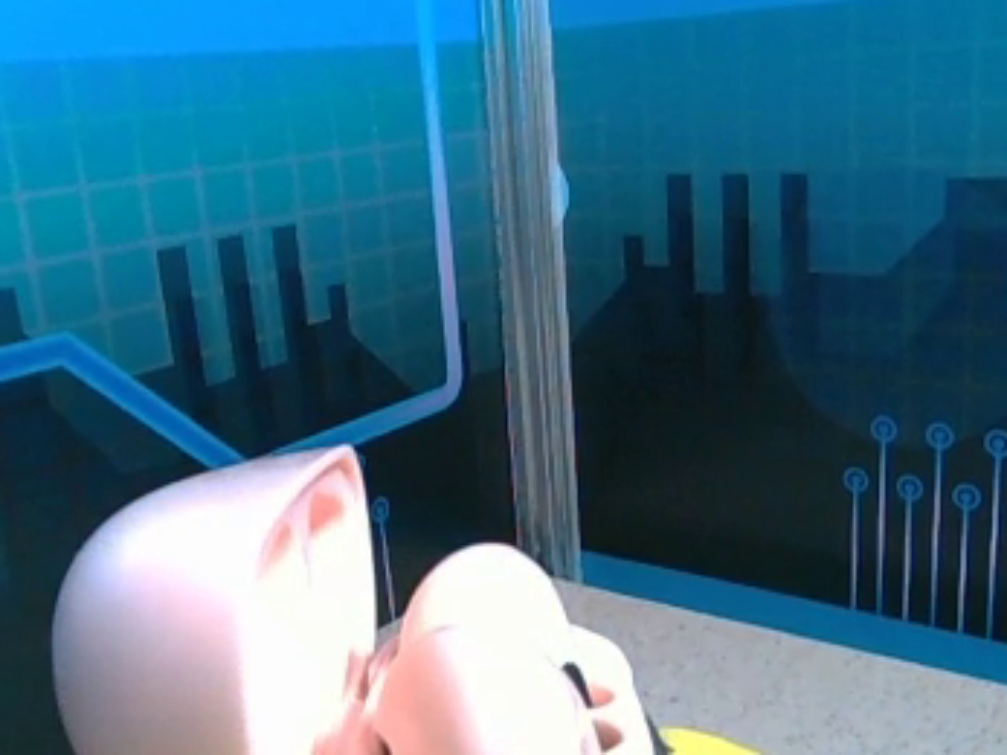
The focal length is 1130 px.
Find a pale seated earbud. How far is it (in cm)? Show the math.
Location: (477, 721)
Edges: (372, 734), (590, 734)
Apparent span = 590 - 372 = 218 px
Actual span ≈ 1.3 cm
Distance from the camera = focal length · actual span / apparent span = 1130 · 1.3 / 218 = 6.7 cm
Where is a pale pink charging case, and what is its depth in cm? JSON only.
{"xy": [227, 695], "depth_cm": 5.7}
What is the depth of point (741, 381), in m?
0.81
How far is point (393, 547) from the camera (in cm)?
81.7
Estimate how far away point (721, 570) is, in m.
0.86
